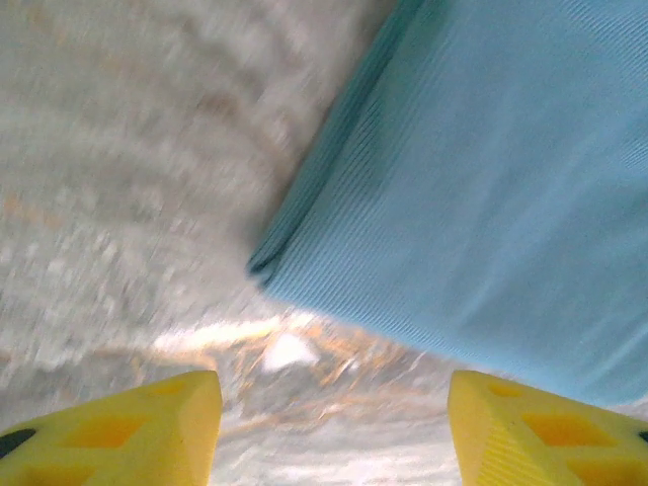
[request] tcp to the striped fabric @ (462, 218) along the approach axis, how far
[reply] Roughly 54 millimetres
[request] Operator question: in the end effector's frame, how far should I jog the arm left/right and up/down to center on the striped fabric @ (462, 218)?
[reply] 42 millimetres to the right, 23 millimetres up
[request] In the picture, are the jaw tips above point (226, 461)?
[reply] Yes
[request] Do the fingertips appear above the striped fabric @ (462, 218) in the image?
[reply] No
